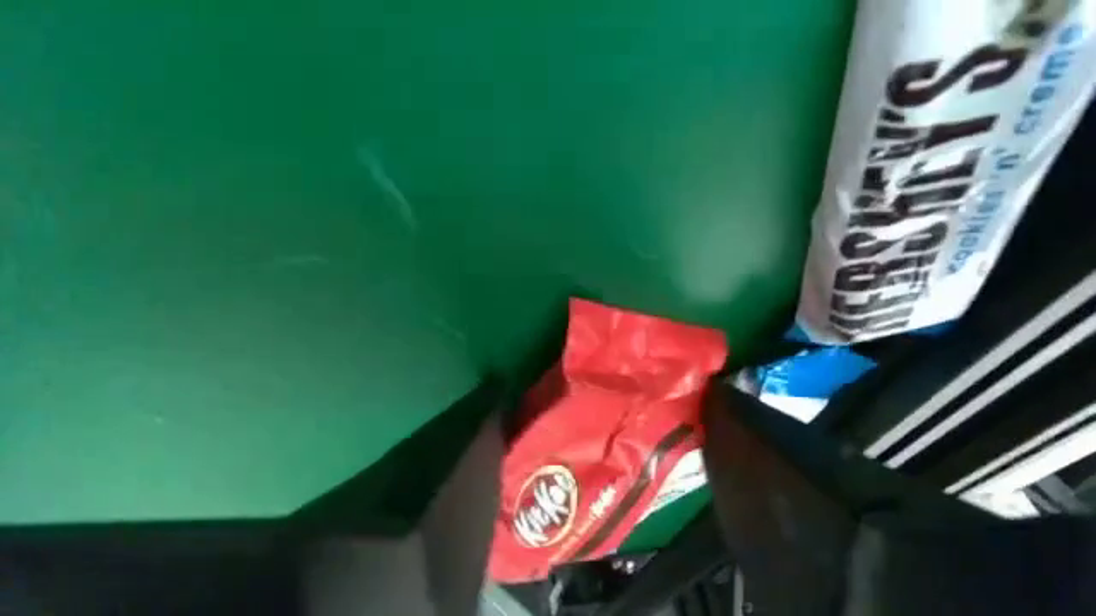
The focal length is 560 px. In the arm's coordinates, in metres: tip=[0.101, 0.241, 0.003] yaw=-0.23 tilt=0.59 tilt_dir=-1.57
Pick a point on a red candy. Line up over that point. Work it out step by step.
Red candy: at (610, 435)
Where the gripper would land: (613, 405)
Offset right in the picture ~ -0.001 m
Offset up in the picture ~ -0.003 m
Picture right, in the arm's axes = (cos(yaw), sin(yaw)) = (cos(-0.23), sin(-0.23)) = (0.974, -0.228)
Picture up, in the arm's axes = (-sin(yaw), cos(yaw)) = (0.228, 0.974)
Move = offset right * picture right + offset up * picture up = -0.001 * (0.974, -0.228) + (-0.003) * (0.228, 0.974) = (-0.002, -0.003) m
Goal = tip + move = (0.101, 0.241) + (-0.002, -0.003) = (0.099, 0.238) m
Length of the move = sqrt((-0.002)**2 + (-0.003)**2) = 0.004 m
Lined up before moving (within 0.02 m)? 0.004 < 0.02, so yes
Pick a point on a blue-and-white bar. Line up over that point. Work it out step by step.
Blue-and-white bar: at (934, 180)
Where the gripper would land: (613, 405)
Offset right in the picture ~ 0.041 m
Offset up in the picture ~ 0.049 m
Picture right, in the arm's axes = (cos(yaw), sin(yaw)) = (cos(-0.23), sin(-0.23)) = (0.974, -0.228)
Picture up, in the arm's axes = (-sin(yaw), cos(yaw)) = (0.228, 0.974)
Move = offset right * picture right + offset up * picture up = 0.041 * (0.974, -0.228) + 0.049 * (0.228, 0.974) = (0.051, 0.038) m
Goal = tip + move = (0.101, 0.241) + (0.051, 0.038) = (0.152, 0.279) m
Length of the move = sqrt(0.051**2 + 0.038**2) = 0.064 m
Lined up before moving (within 0.02 m)? 0.064 >= 0.02, so no
